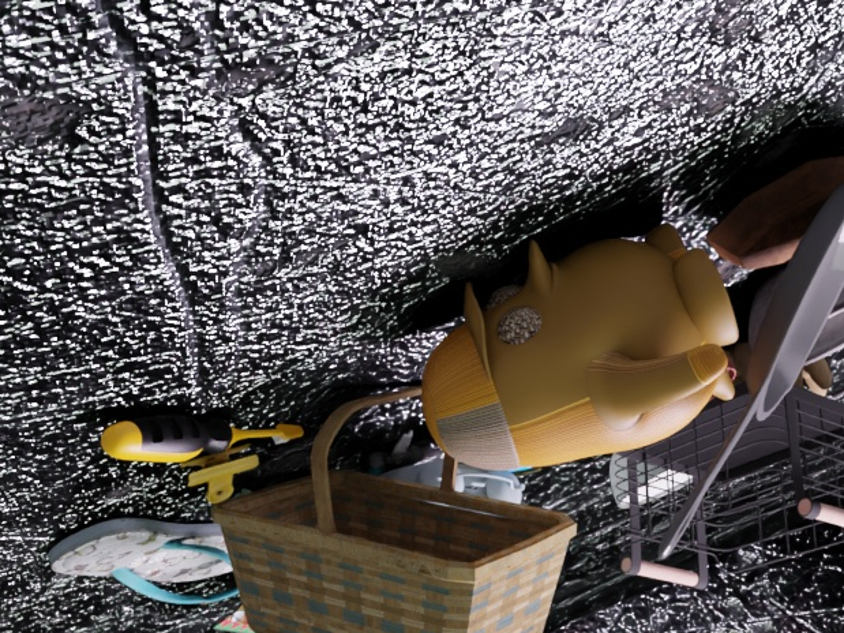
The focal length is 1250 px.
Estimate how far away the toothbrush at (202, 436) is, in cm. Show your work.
Opposite edges: (100, 437), (299, 437)
Actual size parallel to the image plane: about 13.1 cm
Apparent size = 299 - 100 = 199 px
Depth = focal length * actual size / apparent size = 1250 * 13.1 / 199 = 82.3 cm
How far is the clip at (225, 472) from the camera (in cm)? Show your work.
Opposite edges: (255, 453), (211, 504)
Actual size parallel to the image plane: about 4.9 cm
Apparent size = sqrt((255 - 211)^2 + (504 - 453)^2) = 67 px
Depth = focal length * actual size / apparent size = 1250 * 4.9 / 67 = 91.4 cm
